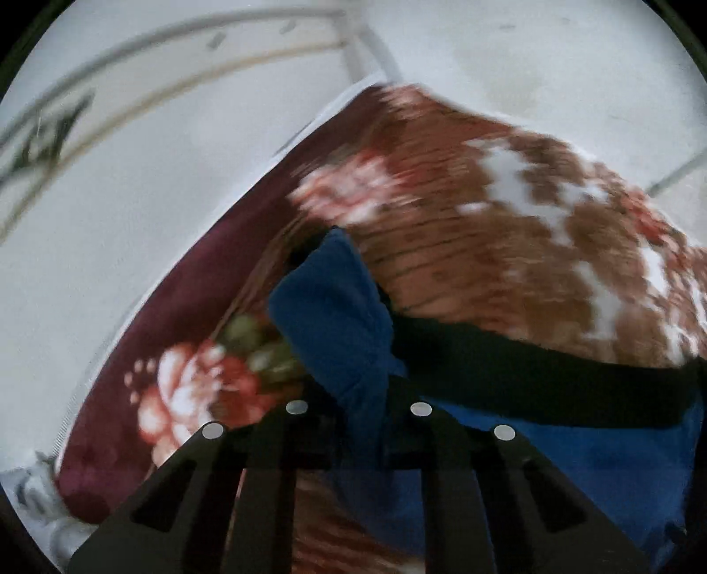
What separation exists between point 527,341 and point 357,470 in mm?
222

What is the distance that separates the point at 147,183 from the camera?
219 mm

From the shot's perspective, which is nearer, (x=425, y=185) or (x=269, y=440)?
(x=269, y=440)

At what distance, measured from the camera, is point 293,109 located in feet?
1.198

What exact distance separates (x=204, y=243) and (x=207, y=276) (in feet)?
0.167

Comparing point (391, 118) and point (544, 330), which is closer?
point (544, 330)

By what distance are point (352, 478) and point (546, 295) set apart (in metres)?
0.295

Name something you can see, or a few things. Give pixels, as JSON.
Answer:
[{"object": "garment", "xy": [530, 362]}, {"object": "pale tiled floor", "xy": [132, 185]}, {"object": "white cloth", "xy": [35, 494]}]

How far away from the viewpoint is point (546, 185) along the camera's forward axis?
35.3cm

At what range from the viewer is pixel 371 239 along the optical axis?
0.294m

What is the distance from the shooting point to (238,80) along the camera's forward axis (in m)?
0.268

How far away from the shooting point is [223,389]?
186 millimetres

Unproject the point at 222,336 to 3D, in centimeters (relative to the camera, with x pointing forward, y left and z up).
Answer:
(21.2, 11.7, -4.0)

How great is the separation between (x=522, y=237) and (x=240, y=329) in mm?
348

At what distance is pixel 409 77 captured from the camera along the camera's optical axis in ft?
1.446

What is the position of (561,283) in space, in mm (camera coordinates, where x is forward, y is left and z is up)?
(274, -258, 9)

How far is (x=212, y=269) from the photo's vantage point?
0.849ft

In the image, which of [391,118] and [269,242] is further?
[391,118]
